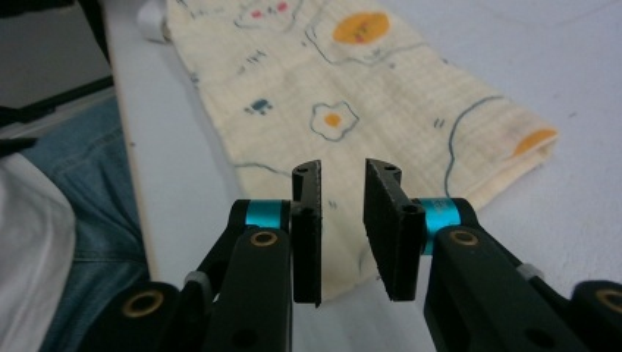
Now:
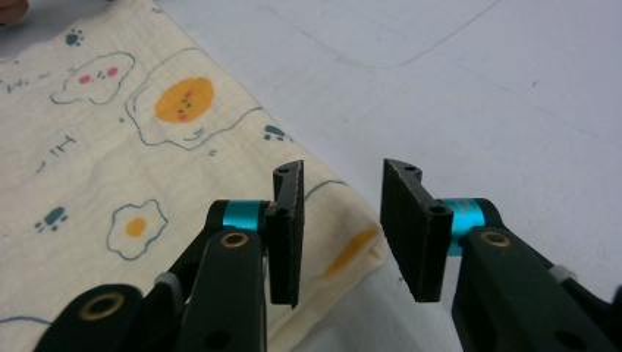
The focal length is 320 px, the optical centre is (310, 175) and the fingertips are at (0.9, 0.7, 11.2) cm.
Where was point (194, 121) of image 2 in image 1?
[371, 43]
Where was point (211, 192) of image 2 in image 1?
[394, 97]
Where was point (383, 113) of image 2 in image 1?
[544, 59]
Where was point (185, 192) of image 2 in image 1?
[370, 97]
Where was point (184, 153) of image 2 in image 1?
[365, 68]
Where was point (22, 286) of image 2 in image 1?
[248, 146]
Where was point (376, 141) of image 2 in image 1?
[539, 78]
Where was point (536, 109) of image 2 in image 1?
out of view
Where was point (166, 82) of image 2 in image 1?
[340, 15]
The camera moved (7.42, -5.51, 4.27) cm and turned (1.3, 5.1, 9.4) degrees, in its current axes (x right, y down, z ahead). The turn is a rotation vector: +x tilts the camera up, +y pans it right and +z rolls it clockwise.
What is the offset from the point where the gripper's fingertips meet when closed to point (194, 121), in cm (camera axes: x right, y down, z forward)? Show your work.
Match in image 1: (371, 43)
Lens distortion: small
Without the rotation = (371, 43) rotated by (-1.3, -5.1, -9.4) degrees = (320, 47)
Parallax in x = 320 - 194 = 126 px
Pixels from centre = 320 - 310 = 10 px
Depth = (focal length * move right - pixels from centre * move ahead) / parallax = (320 * 7.42 - 10 * 4.27) / 126 = (2374.4 - 42.7) / 126 = 2331.7 / 126 = 18.5 cm
Right of the camera = (x - centre x) * depth / focal length = (194 - 310) * 18.5 / 320 = -6.7 cm
Down from the camera = (y - centre y) * depth / focal length = (121 - 175) * 18.5 / 320 = -3.1 cm
Offset = (right, down, depth) - fingertips = (-6.7, -3.1, 18.5) - (0.9, 0.7, 11.2) = (-7.6, -3.8, 7.3) cm
If I closed now, would that point be between the fingertips? no
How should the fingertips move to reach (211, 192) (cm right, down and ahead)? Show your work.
Match in image 1: (394, 97)
Lens distortion: small
Without the rotation = (394, 97) rotated by (-1.3, -5.1, -9.4) degrees = (351, 96)
Parallax in x = 351 - 211 = 140 px
Pixels from centre = 351 - 310 = 41 px
Depth = (focal length * move right - pixels from centre * move ahead) / parallax = (320 * 7.42 - 41 * 4.27) / 140 = (2374.4 - 175.07) / 140 = 2199.33 / 140 = 15.7 cm
Right of the camera = (x - centre x) * depth / focal length = (211 - 310) * 15.7 / 320 = -4.9 cm
Down from the camera = (y - centre y) * depth / focal length = (192 - 175) * 15.7 / 320 = 0.8 cm
Offset = (right, down, depth) - fingertips = (-4.9, 0.8, 15.7) - (0.9, 0.7, 11.2) = (-5.8, 0.1, 4.5) cm
If I closed now, would that point be between the fingertips? no
